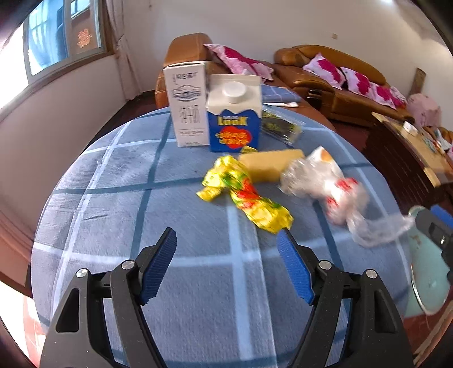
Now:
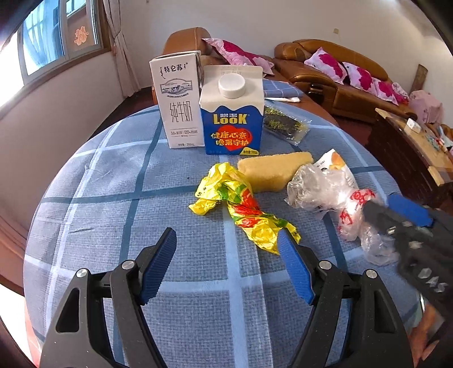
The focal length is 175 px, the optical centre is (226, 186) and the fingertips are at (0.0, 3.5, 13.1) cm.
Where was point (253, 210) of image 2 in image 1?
[253, 195]
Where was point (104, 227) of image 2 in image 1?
[119, 213]
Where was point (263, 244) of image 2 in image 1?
[261, 222]
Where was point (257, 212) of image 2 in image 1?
[256, 196]
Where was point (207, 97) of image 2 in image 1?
[213, 102]
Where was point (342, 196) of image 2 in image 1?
[329, 185]
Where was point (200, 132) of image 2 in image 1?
[206, 132]
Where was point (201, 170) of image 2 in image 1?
[207, 165]
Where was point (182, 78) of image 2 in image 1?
[192, 85]
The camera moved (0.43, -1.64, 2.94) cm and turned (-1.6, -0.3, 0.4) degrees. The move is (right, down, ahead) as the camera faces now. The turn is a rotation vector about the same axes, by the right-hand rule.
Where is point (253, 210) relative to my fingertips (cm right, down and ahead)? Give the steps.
Match in image 1: (253, 195)
Lens distortion: small
Without the rotation = (253, 195) rotated by (1.6, 0.3, -0.4) degrees = (254, 190)
Disparity in y = 190 - 210 = -20 px
Pixels from centre = 190 - 186 = 4 px
Depth = (focal length * move down - pixels from centre * move ahead) / disparity = (175 * (-1.64) - 4 * 2.94) / (-20) = (-287 - 11.76) / (-20) = -298.76 / (-20) = 14.9 cm
Right of the camera = (x - centre x) * depth / focal length = (253 - 226) * 14.9 / 175 = 2.3 cm
Down from the camera = (y - centre y) * depth / focal length = (210 - 186) * 14.9 / 175 = 2.0 cm
From the fingertips = (right, down, depth) - fingertips = (2.3, 2.0, 14.9) - (0.0, 3.5, 13.1) = (2.3, -1.5, 1.8) cm
If I closed now, would that point be between the fingertips? no
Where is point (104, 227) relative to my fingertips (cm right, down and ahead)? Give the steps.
Match in image 1: (119, 213)
Lens distortion: too large to triangulate
Depth by eye: about 15.3 cm
Right of the camera: about -13.3 cm
Down from the camera: about 4.5 cm
From the fingertips = (right, down, depth) - fingertips = (-13.3, 4.5, 15.3) - (0.0, 3.5, 13.1) = (-13.3, 1.0, 2.2) cm
If I closed now, would that point be between the fingertips? no
